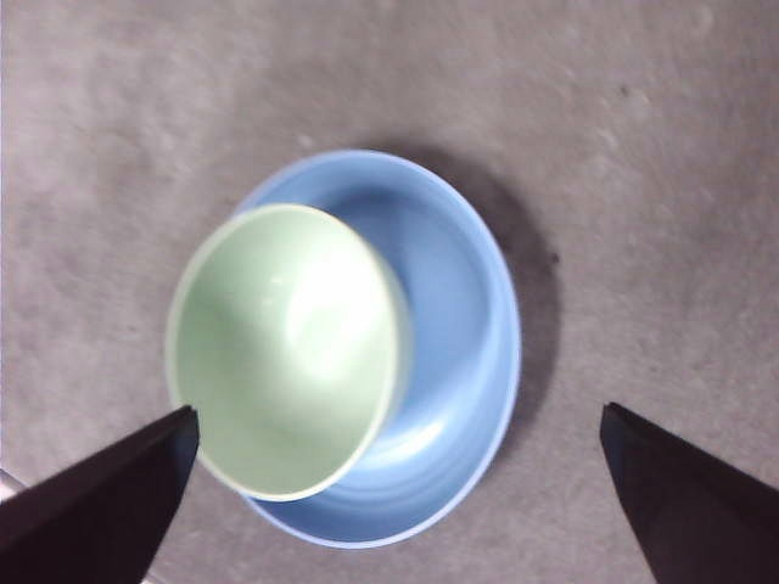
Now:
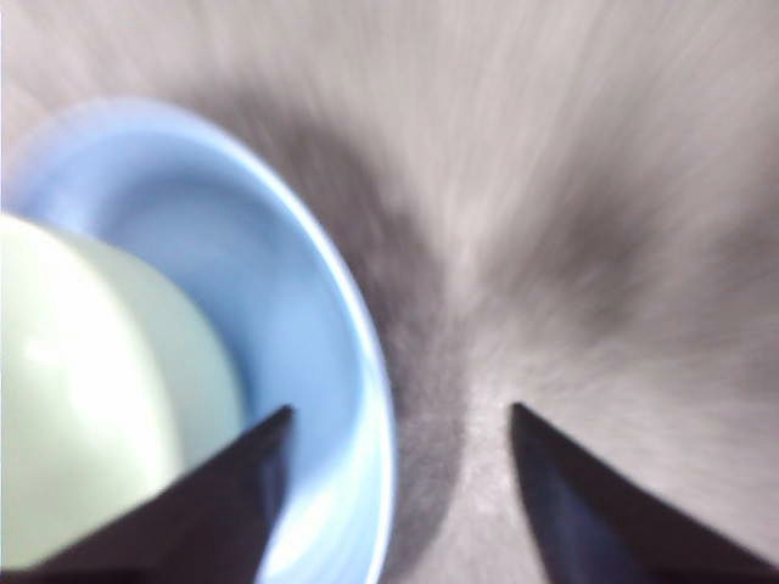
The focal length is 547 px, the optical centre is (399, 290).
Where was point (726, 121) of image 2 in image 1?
[437, 71]
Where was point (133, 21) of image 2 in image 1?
[180, 79]
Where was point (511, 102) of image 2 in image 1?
[357, 81]
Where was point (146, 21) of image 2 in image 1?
[187, 77]
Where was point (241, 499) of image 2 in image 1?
on the gripper
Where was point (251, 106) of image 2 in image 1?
[241, 108]
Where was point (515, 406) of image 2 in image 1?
on the gripper
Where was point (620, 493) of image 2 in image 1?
on the gripper
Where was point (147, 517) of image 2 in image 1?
on the gripper
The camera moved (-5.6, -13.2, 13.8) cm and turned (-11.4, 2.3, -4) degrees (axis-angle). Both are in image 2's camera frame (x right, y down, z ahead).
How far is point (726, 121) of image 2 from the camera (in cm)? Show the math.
Same point in image 1: (437, 71)
Lens distortion: small
Corrected for the turn = (437, 71) rotated by (11.4, -2.3, 4) degrees = (439, -64)
Parallax in x = 439 - 726 = -287 px
Pixels from centre = 439 - 399 = 40 px
Depth = (focal length × move right - pixels from centre × move ahead) / parallax = (547 × (-5.6) - 40 × 13.8) / (-287) = (-3063.2 - 552) / (-287) = -3615.2 / (-287) = 12.6 cm
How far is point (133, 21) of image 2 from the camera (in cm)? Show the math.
Same point in image 1: (180, 79)
Lens distortion: small
Corrected for the turn = (180, 79) rotated by (11.4, -2.3, 4) degrees = (150, -82)
Parallax in y = -82 - 21 = -103 px
Pixels from centre = -82 - 290 = -372 px
Depth = (focal length × move down - pixels from centre × move ahead) / parallax = (547 × (-13.2) - (-372) × 13.8) / (-103) = (-7220.4 - (-5133.6)) / (-103) = -2086.8 / (-103) = 20.3 cm
